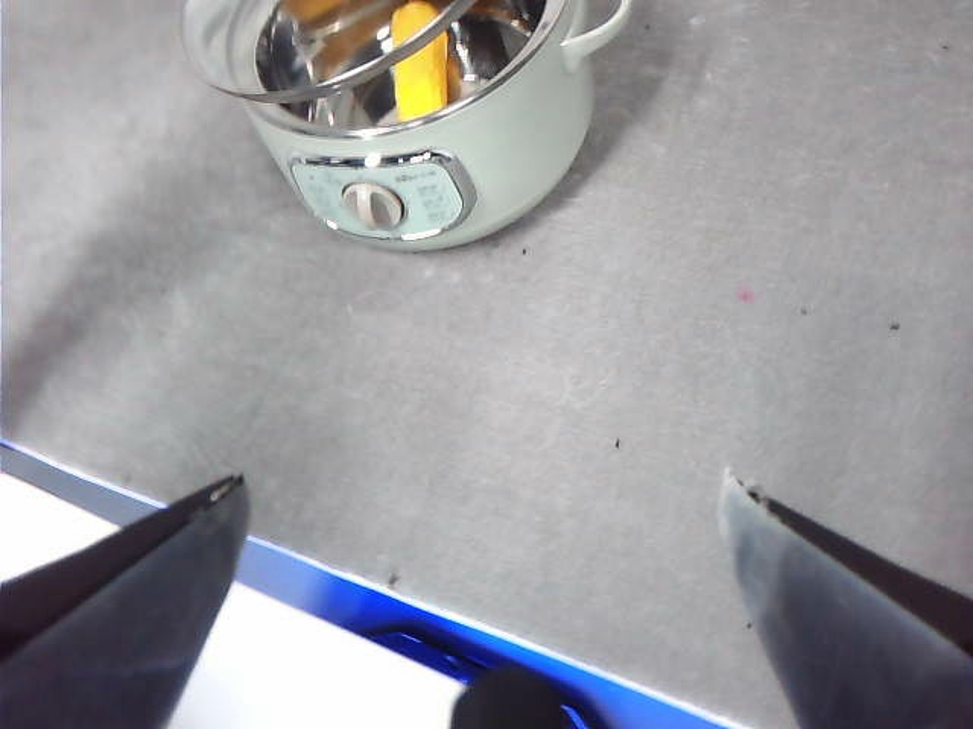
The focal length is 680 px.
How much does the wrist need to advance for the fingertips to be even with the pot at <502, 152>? ~13.4 in
